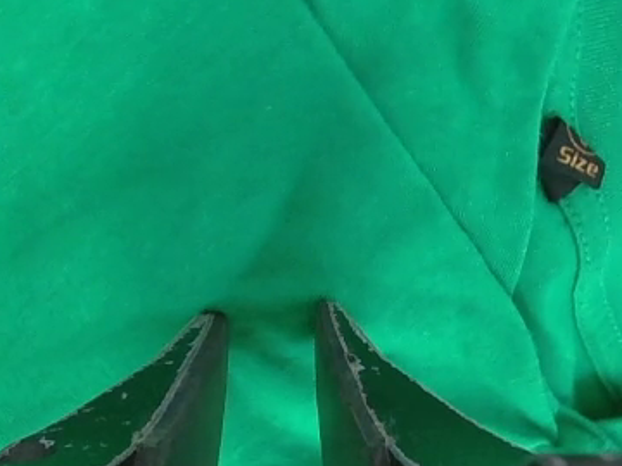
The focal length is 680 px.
Between the neck label near 574,159 and point 246,81, which is nearer the lens?
1: point 246,81
2: the neck label near 574,159
Answer:
1
Between point 372,264 and point 61,453, which is nearer the lens?
1: point 372,264
2: point 61,453
Answer:
2
Between point 218,380 and point 116,380, which is nearer the lens?
1: point 218,380
2: point 116,380
Answer:
1
Between point 197,447 and point 417,159, which is nearer the lens?
1: point 197,447
2: point 417,159
Answer:
1
Distance of point 116,380 relative to the neck label near 574,159?
1: 11 cm
2: 7 cm
Answer:
1
Determine the distance from point 218,380 to point 61,453.
1: 2 cm
2: 6 cm
3: 11 cm
4: 3 cm
Answer:
2
